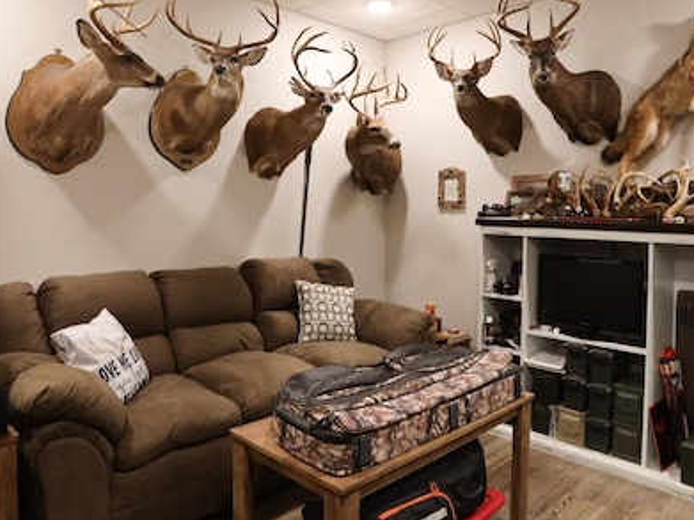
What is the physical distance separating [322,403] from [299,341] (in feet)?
5.98

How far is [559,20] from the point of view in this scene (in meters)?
3.95

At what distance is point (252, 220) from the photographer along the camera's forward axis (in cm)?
417

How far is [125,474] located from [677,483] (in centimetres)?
269

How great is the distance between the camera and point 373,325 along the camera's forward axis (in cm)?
400

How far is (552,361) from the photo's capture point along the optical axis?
144 inches

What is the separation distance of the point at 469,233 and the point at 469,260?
20 cm

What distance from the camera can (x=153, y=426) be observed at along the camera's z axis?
240 cm

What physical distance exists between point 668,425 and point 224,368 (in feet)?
7.93

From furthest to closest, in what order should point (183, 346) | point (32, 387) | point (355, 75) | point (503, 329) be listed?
1. point (355, 75)
2. point (503, 329)
3. point (183, 346)
4. point (32, 387)

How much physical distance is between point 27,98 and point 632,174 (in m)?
3.19

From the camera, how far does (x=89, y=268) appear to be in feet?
11.1

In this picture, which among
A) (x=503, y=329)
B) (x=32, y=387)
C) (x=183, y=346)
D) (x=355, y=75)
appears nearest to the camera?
(x=32, y=387)

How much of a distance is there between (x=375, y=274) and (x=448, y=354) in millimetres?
2401

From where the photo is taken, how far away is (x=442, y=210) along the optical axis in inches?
184

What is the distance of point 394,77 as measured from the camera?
4980mm

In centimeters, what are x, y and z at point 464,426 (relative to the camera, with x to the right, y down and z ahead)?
(44, 63, 221)

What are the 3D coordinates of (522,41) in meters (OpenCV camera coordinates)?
(0.99, -1.22, 3.53)

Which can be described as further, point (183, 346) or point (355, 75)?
point (355, 75)

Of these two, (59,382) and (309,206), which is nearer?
(59,382)

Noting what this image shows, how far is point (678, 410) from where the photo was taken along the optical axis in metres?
3.22

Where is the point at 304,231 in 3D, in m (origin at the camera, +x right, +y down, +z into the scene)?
(-0.32, -0.20, 4.50)

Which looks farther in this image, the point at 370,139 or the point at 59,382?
the point at 370,139
